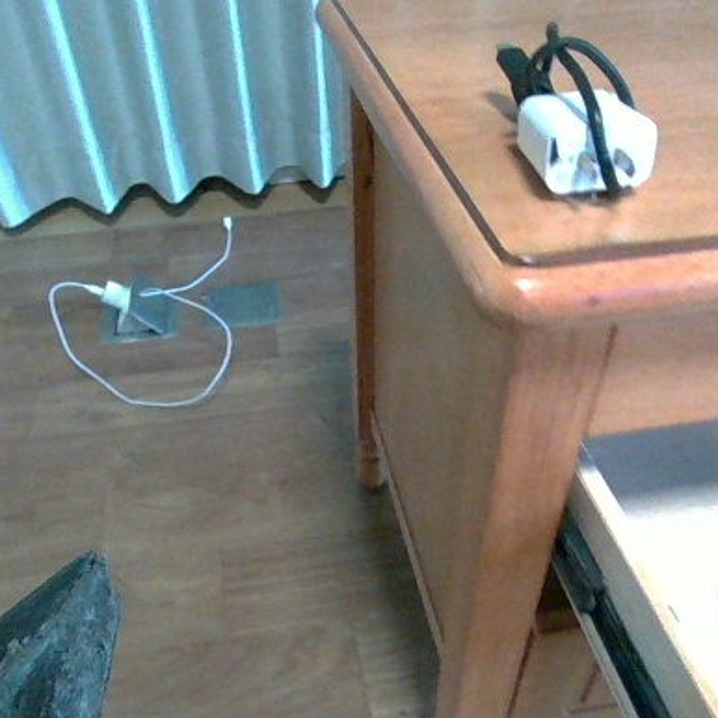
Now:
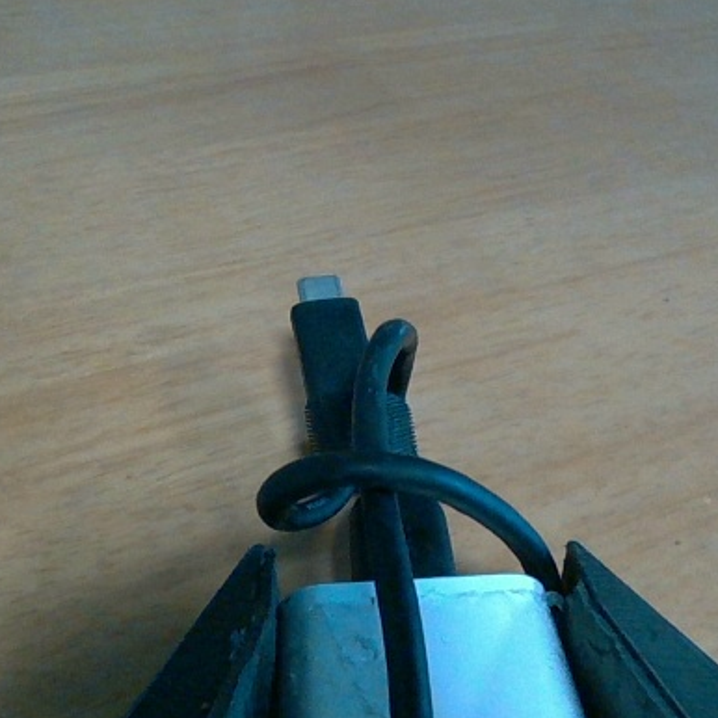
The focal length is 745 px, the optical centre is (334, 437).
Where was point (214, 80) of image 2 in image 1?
[496, 13]
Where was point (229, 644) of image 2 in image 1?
on the gripper
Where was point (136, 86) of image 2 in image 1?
[454, 14]
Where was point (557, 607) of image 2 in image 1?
on the gripper
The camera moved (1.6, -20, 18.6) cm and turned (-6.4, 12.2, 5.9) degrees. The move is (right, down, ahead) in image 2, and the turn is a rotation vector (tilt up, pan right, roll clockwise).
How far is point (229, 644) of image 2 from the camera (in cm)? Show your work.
In image 1: it moves with the camera, so can't triangulate
Estimated depth ≈ 8.0 cm
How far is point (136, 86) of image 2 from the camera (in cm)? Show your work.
In image 1: (454, 14)
Lens distortion: small
Corrected for the turn = (454, 14) rotated by (6.4, -12.2, -5.9) degrees = (246, -104)
Disparity in y = -104 - 86 = -190 px
Pixels from centre = -104 - 437 = -541 px
Depth = (focal length × move down - pixels from centre × move ahead) / disparity = (745 × (-20) - (-541) × 18.6) / (-190) = (-14900 - (-10062.6)) / (-190) = -4837.4 / (-190) = 25.5 cm
